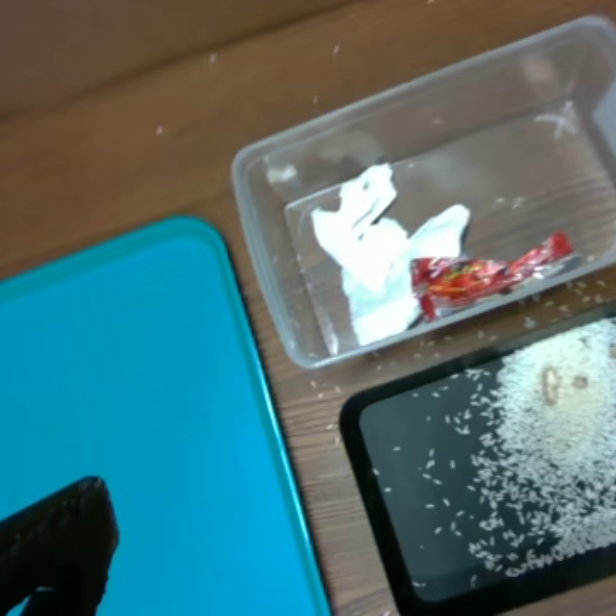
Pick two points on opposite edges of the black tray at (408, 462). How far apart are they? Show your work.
Actual span: about 19.7 cm
Edges: (499, 346), (585, 582)
Apparent span = sqrt((585 - 499)^2 + (582 - 346)^2) = 251 px
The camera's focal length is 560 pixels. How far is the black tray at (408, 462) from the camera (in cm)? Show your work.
Distance = focal length * actual span / apparent span = 560 * 19.7 / 251 = 44.0 cm
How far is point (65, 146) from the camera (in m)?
0.58
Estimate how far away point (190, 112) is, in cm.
56.4
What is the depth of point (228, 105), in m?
0.56
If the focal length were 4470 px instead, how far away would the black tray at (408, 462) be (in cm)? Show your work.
Distance = focal length * actual span / apparent span = 4470 * 19.7 / 251 = 350.8 cm
